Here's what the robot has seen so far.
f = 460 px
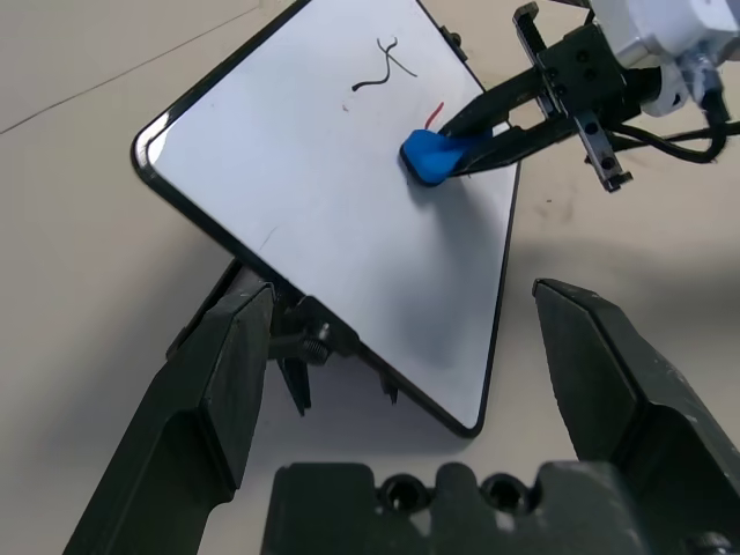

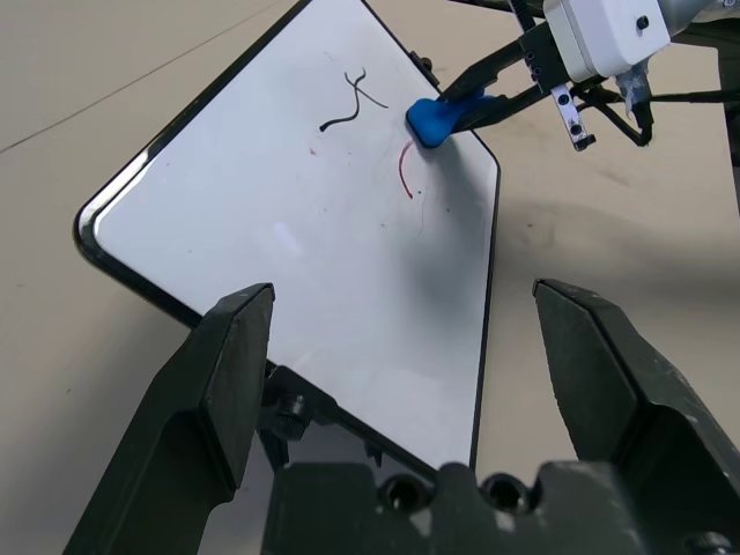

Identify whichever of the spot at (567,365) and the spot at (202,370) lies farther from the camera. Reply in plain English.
The spot at (567,365), by depth.
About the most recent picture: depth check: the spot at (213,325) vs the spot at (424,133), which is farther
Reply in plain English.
The spot at (424,133) is deeper.
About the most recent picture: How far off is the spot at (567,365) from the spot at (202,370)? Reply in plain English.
About 7.8 cm apart.
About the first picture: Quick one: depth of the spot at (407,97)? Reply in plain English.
The spot at (407,97) sits about 19.2 cm away.
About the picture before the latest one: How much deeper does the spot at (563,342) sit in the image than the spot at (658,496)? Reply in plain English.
Something like 3.1 cm.
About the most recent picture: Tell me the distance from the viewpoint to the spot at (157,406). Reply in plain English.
Somewhere near 7.6 cm.
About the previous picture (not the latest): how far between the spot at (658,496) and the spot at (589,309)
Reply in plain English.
Somewhere around 3.9 cm.
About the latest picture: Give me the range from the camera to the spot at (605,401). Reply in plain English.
Looks like 8.8 cm.
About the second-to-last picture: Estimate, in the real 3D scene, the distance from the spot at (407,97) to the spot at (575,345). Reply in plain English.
About 13.2 cm, straight-line.
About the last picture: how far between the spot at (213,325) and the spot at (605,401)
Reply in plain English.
Around 7.8 cm, point to point.
